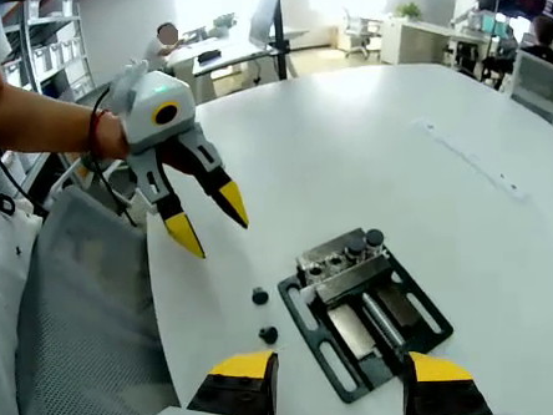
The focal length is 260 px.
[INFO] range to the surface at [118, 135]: 26 cm
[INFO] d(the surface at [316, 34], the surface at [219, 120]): 441 cm
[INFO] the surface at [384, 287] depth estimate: 24 cm
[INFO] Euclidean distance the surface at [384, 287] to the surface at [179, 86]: 28 cm
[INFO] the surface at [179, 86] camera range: 22 cm
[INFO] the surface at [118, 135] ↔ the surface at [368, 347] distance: 34 cm
